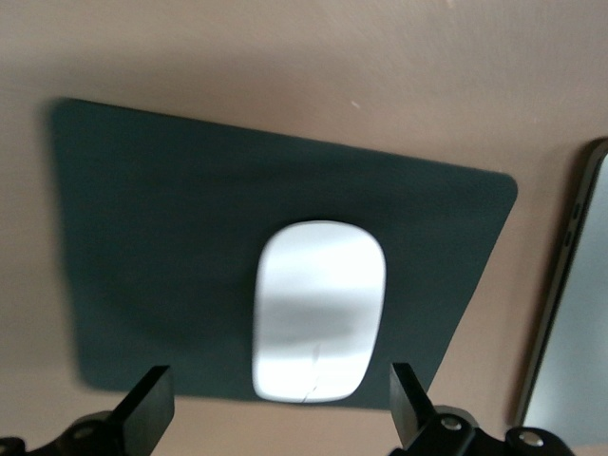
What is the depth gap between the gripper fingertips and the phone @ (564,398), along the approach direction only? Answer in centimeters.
6.1
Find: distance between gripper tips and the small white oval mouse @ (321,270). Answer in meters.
0.048
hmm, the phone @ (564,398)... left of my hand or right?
right
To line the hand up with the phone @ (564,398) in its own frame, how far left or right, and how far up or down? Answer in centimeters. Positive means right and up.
[17.2, -4.8]
